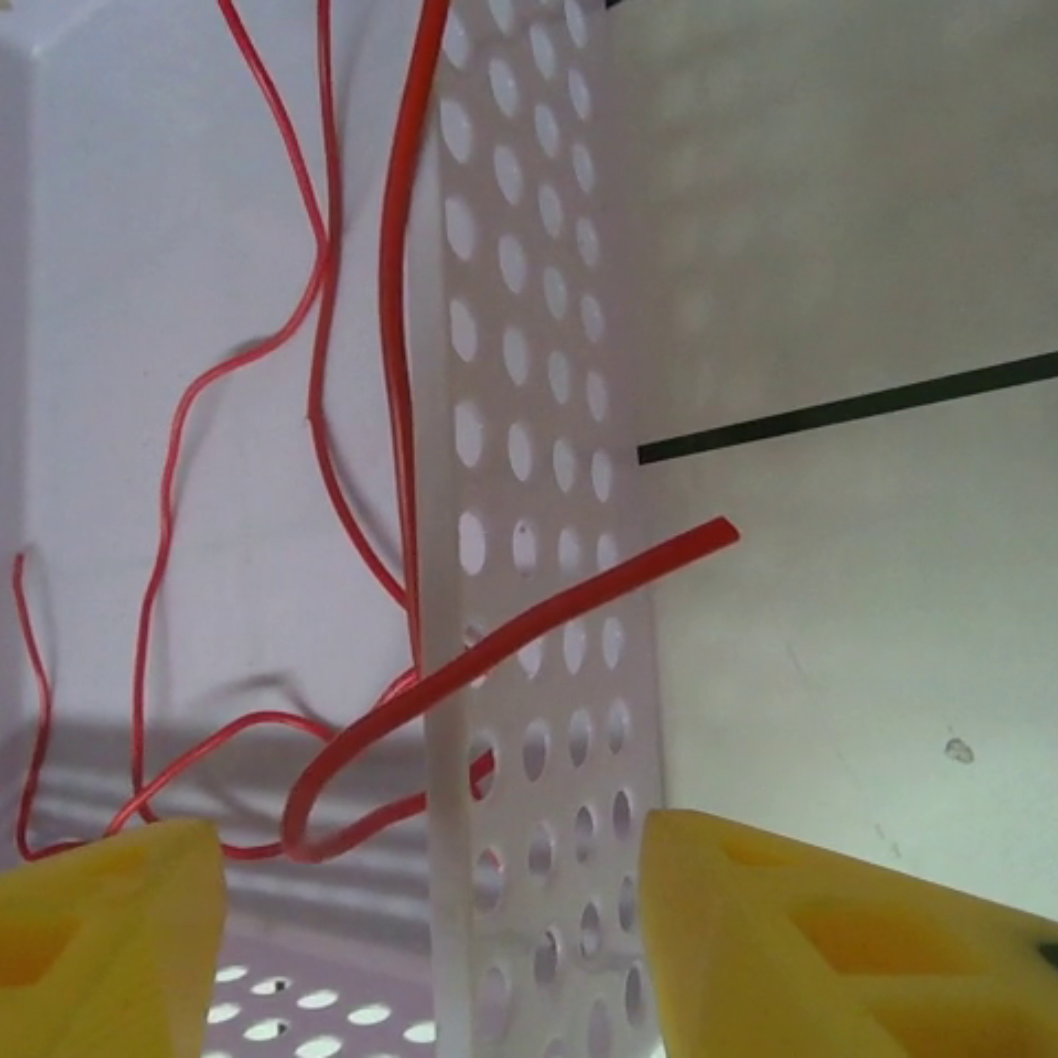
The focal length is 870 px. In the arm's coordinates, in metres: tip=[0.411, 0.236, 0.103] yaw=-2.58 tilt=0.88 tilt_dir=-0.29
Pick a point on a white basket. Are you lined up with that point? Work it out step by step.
White basket: pixel (38, 208)
Where the gripper would land, going straight down: (498, 840)
Error right in the picture ≈ -0.237 m
Error up in the picture ≈ 0.194 m
Picture right, in the arm's axes = (cos(yaw), sin(yaw)) = (cos(-2.58), sin(-2.58)) = (-0.846, -0.533)
Picture up, in the arm's axes = (-sin(yaw), cos(yaw)) = (0.533, -0.846)
Move = error right × picture right + error up × picture up = -0.237 × (-0.846, -0.533) + 0.194 × (0.533, -0.846) = (0.304, -0.038) m
New position = tip + move = (0.411, 0.236) + (0.304, -0.038) = (0.715, 0.198) m
Length of the move = √(0.304² + (-0.038)²) = 0.306 m
Lined up (within 0.02 m)? 0.306 ≥ 0.02, so no
